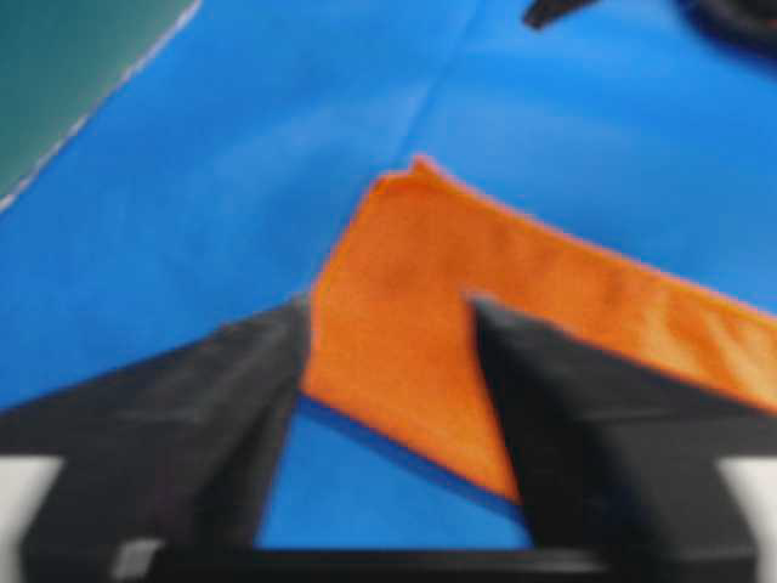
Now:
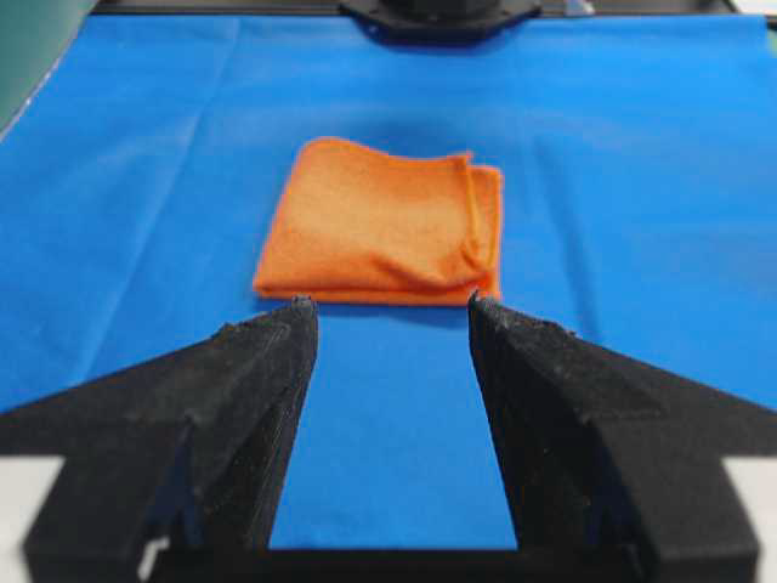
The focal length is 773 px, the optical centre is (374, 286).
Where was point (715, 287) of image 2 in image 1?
out of view
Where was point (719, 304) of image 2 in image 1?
out of view
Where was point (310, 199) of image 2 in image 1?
hidden
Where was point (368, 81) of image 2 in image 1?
[689, 116]
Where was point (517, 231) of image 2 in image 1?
out of view
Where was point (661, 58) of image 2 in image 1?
out of view
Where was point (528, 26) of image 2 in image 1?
out of view
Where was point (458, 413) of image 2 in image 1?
out of view
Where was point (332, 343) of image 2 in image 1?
out of view
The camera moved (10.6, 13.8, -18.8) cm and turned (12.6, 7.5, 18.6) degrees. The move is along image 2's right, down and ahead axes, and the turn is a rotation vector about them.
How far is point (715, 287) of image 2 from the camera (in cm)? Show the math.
In image 1: out of view, so can't triangulate
Depth ≈ 47.3 cm
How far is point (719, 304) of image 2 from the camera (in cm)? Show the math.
In image 1: out of view, so can't triangulate
Depth ≈ 46.1 cm
